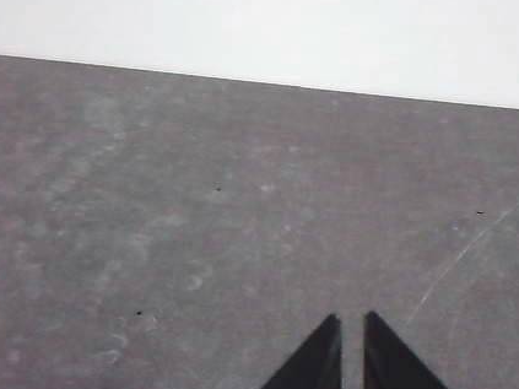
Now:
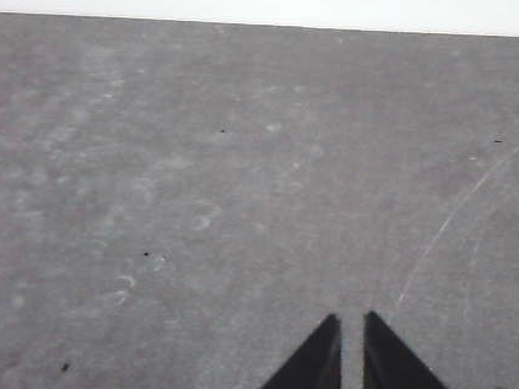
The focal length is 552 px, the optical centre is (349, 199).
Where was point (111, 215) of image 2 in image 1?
[107, 271]
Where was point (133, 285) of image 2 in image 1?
[125, 344]
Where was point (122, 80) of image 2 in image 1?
[123, 132]
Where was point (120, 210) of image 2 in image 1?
[116, 267]
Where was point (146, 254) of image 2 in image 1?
[139, 313]
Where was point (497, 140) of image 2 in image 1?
[479, 211]
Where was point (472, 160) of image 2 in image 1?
[455, 230]
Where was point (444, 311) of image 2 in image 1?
hidden
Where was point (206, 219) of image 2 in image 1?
[199, 279]
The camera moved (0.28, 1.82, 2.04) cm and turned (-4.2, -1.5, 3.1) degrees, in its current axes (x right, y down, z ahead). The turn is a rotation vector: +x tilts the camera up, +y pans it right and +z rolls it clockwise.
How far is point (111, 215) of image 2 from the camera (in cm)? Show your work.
Match in image 1: (107, 271)
Lens distortion: small
Corrected for the turn = (107, 271) rotated by (4.2, 1.5, -3.1) degrees = (129, 242)
Disparity in y = 242 − 215 = 27 px
Pixels from centre = 242 − 199 = 43 px
Depth = (focal length × move down − pixels from centre × move ahead) ÷ disparity = (552 × 1.82 − 43 × 2.04) ÷ 27 = (1004.64 − 87.72) ÷ 27 = 916.92 ÷ 27 = 34.0 cm
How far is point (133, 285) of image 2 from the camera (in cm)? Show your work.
Match in image 1: (125, 344)
Lens distortion: small
Corrected for the turn = (125, 344) rotated by (4.2, 1.5, -3.1) degrees = (152, 311)
Disparity in y = 311 − 285 = 26 px
Pixels from centre = 311 − 199 = 112 px
Depth = (focal length × move down − pixels from centre × move ahead) ÷ disparity = (552 × 1.82 − 112 × 2.04) ÷ 26 = (1004.64 − 228.48) ÷ 26 = 776.16 ÷ 26 = 29.9 cm
